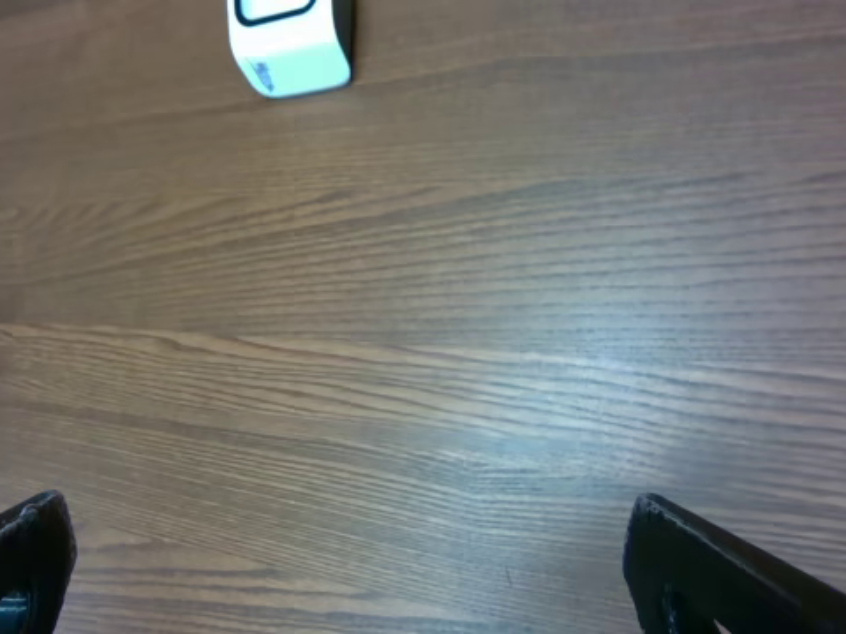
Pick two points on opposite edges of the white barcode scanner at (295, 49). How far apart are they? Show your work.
Real size ≈ 9.4 cm
Edge pixels: (233, 49), (351, 49)
Size in the image = 351 − 233 = 118 px
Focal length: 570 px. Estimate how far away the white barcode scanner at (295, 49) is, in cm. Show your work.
Distance = focal length × real size ÷ size in the image = 570 × 9.4 ÷ 118 = 45.4 cm
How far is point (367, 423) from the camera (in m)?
0.40
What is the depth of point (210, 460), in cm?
43.8
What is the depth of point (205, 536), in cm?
42.5
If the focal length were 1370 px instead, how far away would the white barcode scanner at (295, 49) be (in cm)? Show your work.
Distance = focal length × real size ÷ size in the image = 1370 × 9.4 ÷ 118 = 109.1 cm
